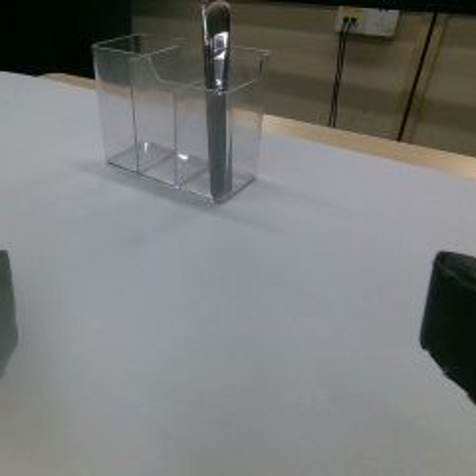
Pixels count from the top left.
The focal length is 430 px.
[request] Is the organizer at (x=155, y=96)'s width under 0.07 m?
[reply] no
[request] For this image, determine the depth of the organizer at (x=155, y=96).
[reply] 313 mm
